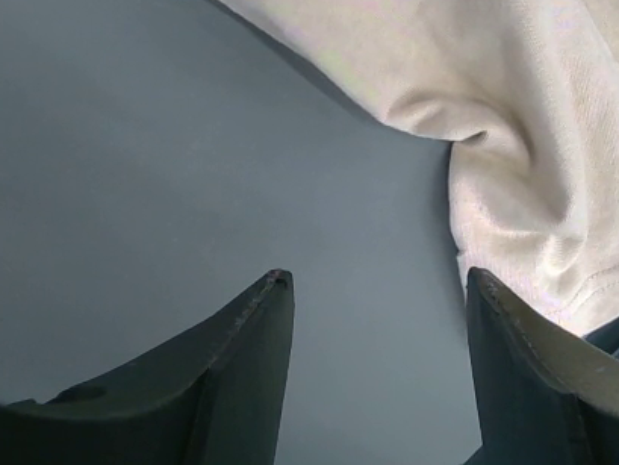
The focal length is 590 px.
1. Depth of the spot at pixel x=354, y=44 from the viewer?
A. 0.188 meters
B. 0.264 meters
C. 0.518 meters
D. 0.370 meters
A.
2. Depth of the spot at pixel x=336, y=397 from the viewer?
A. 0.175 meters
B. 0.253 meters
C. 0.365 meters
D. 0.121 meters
B.
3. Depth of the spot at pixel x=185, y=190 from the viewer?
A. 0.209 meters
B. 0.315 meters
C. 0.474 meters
A.
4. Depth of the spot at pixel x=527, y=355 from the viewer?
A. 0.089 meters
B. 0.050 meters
A.
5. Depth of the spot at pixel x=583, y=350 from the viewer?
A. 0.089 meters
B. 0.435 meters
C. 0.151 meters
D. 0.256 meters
A.
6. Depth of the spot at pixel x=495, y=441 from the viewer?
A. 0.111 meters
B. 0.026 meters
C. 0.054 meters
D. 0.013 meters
A.
